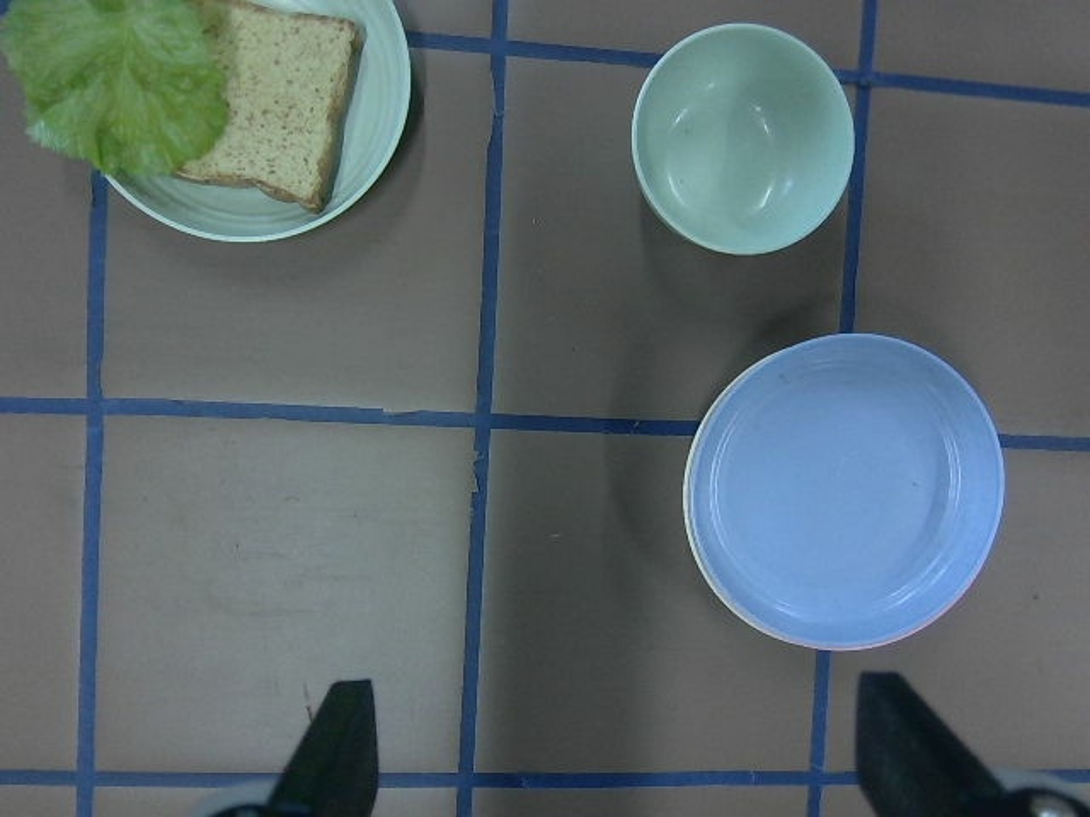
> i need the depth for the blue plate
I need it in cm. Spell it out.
Fifty-three centimetres
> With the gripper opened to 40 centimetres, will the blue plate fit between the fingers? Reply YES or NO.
YES
